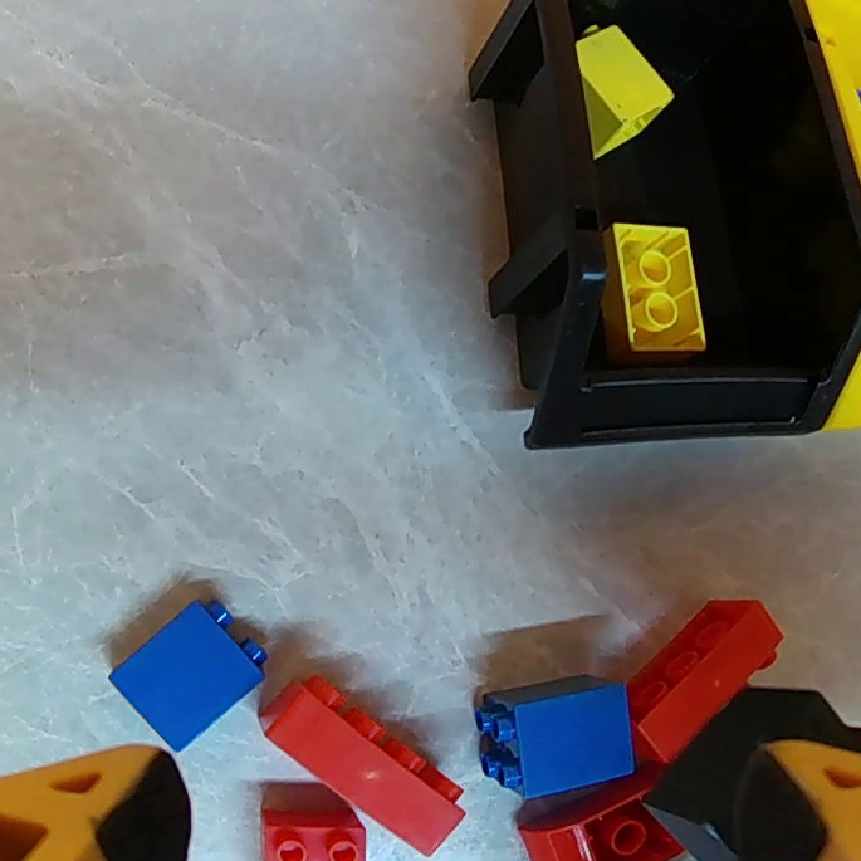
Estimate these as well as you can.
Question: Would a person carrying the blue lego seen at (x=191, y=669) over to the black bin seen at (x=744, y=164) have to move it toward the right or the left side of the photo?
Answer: right

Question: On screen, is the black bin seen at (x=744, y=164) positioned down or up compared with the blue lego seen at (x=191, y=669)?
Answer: up

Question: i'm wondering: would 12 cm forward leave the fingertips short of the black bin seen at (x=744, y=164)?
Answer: yes

